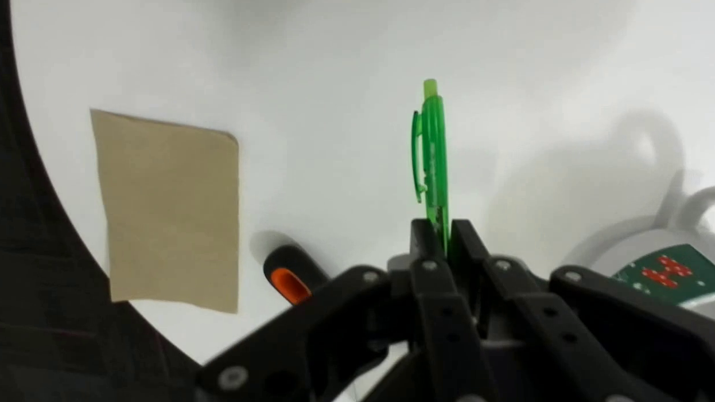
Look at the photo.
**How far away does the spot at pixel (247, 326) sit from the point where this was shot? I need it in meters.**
0.372 m.

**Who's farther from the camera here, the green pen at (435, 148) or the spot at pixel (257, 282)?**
The spot at pixel (257, 282).

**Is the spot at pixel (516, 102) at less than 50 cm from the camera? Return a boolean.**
True

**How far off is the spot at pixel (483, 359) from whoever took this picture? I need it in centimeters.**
Looks like 8.0 cm.

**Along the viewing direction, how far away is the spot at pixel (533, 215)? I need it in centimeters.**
Depth: 30.0 cm.

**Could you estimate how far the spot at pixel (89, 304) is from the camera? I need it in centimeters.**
Its depth is about 135.6 cm.

